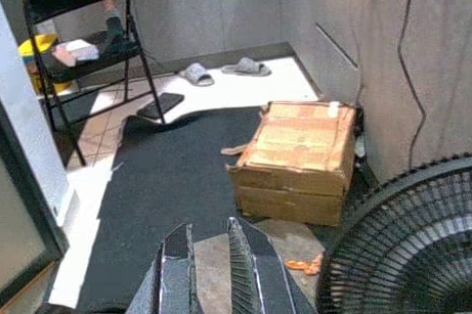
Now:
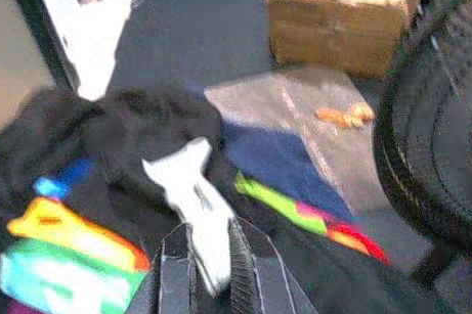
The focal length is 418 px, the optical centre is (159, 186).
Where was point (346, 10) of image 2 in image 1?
[295, 176]
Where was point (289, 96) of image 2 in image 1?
hidden
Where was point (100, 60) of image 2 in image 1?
[86, 220]
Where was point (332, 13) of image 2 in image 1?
[284, 178]
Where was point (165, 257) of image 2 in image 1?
on the gripper
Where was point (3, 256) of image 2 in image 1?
out of view
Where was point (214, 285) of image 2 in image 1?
out of view
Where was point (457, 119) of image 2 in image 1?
[378, 307]
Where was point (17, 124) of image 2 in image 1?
out of view
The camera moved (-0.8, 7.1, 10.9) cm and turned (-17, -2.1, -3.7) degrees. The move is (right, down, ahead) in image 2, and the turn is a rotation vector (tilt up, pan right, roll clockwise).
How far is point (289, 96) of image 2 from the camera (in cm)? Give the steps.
Match in image 1: hidden, so can't triangulate
Estimated depth ≈ 103.7 cm
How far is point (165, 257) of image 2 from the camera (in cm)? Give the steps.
Match in image 1: it moves with the camera, so can't triangulate
Estimated depth ≈ 9.3 cm
